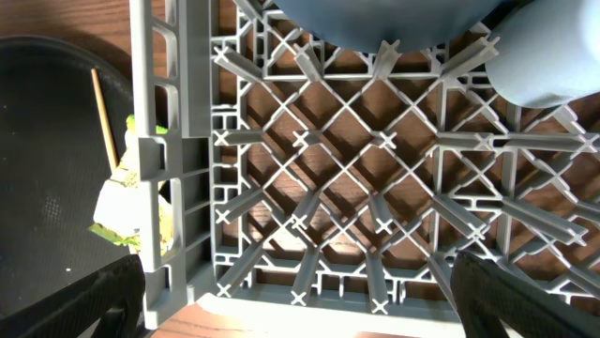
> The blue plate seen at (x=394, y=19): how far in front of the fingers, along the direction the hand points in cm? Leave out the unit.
13
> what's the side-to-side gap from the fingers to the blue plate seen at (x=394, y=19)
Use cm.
6 right
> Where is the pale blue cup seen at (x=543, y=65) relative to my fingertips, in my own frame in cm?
14 right; 5 up; 12 forward
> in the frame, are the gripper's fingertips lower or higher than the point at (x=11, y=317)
higher
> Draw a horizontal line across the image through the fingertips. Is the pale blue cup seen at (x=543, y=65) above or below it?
above
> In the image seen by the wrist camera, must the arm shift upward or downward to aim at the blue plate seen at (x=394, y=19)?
up
